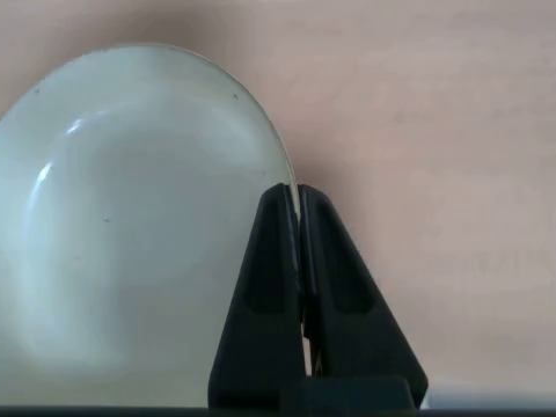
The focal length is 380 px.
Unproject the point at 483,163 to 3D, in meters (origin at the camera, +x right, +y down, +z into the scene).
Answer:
(0.098, -0.021, 0.182)

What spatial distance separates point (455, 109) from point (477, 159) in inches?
1.04

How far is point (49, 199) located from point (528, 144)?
230 mm

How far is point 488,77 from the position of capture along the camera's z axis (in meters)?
0.186

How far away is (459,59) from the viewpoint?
0.189 metres

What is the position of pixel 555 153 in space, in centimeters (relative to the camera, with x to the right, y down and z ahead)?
(13.1, -2.6, 18.1)

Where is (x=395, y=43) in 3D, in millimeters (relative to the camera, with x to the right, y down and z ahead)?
(60, -84, 192)

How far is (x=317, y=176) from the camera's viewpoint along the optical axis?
7.52 inches

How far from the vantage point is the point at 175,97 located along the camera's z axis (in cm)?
16.0

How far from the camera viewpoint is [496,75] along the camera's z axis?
0.186 meters

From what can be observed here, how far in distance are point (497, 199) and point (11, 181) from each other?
0.229 metres

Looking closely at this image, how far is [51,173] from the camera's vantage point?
0.575 feet

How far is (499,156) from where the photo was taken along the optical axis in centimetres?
18.2

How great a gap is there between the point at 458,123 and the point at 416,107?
0.021 metres

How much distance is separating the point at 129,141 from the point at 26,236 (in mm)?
66

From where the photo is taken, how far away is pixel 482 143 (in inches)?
7.20

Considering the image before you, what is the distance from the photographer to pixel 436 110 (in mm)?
186

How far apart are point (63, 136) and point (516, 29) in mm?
227
